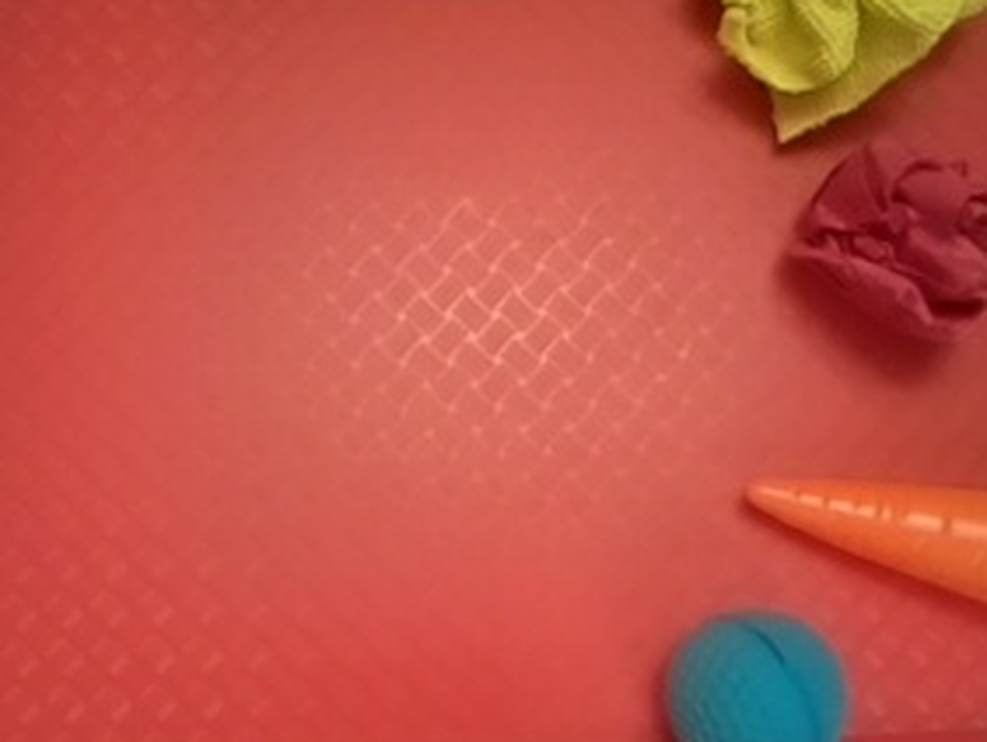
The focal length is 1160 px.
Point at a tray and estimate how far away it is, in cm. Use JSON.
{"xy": [211, 341], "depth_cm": 28.3}
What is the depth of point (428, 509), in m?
0.282
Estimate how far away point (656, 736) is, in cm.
28.0
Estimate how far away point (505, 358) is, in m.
0.285
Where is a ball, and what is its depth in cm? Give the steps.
Location: (757, 701)
Opposite edges: (666, 700), (848, 700)
Span in pixels = 848 - 666 = 182 px
Actual span ~ 4.0 cm
Depth = focal length * actual span / span in pixels = 1160 * 4.0 / 182 = 25.5 cm
